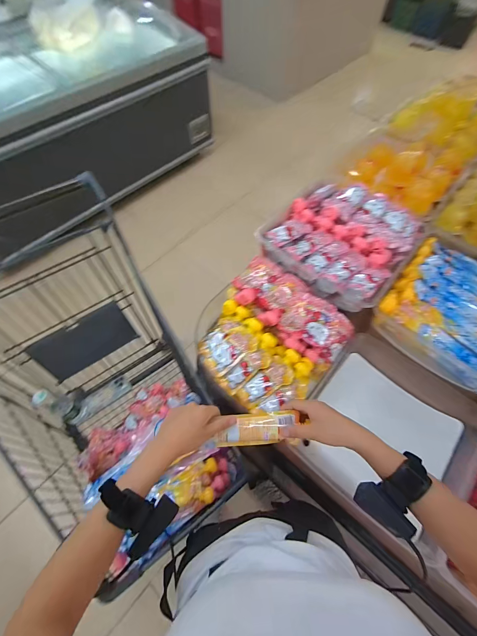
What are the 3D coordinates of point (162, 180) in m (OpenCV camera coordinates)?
(-0.589, -1.063, 2.157)

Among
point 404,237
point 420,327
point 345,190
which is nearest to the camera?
point 420,327

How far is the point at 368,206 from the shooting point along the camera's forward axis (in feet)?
2.13

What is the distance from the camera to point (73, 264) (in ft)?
2.40

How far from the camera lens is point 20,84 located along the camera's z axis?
1784 millimetres

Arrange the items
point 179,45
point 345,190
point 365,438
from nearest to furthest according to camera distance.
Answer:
point 365,438
point 345,190
point 179,45

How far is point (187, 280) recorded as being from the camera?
1.83 meters

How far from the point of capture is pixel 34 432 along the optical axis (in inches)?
27.94

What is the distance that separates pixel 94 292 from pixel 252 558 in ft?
2.41

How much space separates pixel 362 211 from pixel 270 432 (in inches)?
21.17

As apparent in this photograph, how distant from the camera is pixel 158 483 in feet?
2.09

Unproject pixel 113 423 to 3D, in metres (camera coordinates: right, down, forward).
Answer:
(-0.412, 0.345, 0.904)

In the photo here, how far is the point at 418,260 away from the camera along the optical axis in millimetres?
594

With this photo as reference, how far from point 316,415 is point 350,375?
0.26 meters

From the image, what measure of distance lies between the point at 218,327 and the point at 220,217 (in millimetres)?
1525

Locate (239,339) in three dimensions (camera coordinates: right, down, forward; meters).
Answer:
(0.001, 0.046, 0.589)

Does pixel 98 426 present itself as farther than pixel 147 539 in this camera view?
Yes

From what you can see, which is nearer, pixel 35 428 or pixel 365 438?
pixel 365 438

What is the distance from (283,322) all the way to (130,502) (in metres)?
0.41

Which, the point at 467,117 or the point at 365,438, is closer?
the point at 365,438

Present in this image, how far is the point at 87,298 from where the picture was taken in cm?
79.6

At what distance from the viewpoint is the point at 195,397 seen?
0.90 metres

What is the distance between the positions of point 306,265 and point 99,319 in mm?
639
